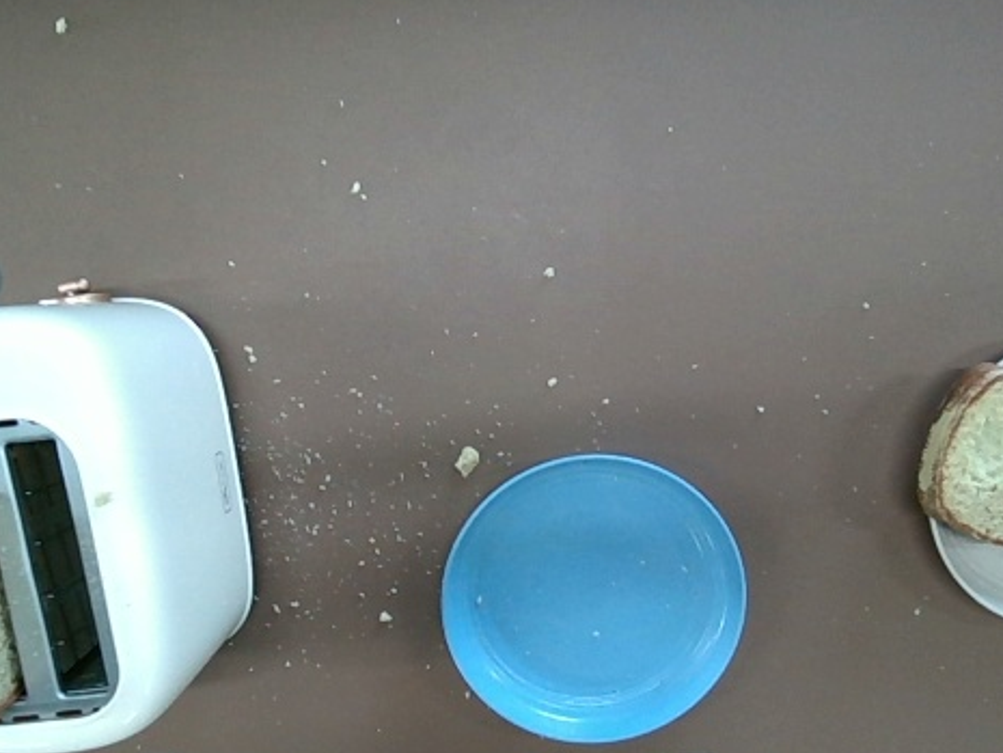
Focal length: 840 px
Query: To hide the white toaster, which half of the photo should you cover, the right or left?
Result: Left
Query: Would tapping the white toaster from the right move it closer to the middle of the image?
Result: No
